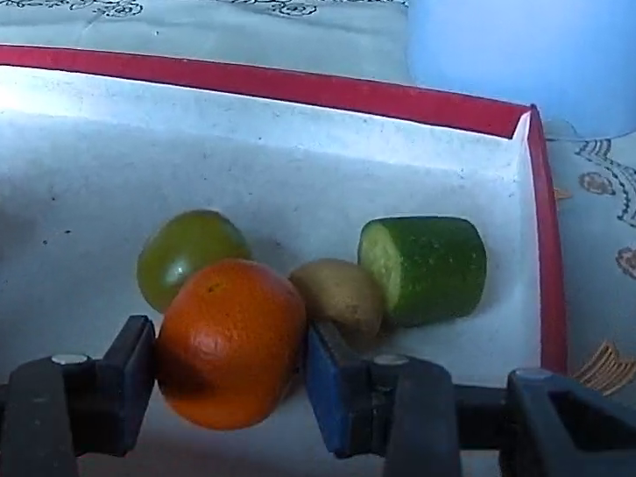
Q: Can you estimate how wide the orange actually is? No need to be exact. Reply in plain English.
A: That'd be about 3 centimeters.
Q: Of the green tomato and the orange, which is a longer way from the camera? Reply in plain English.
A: I think the green tomato.
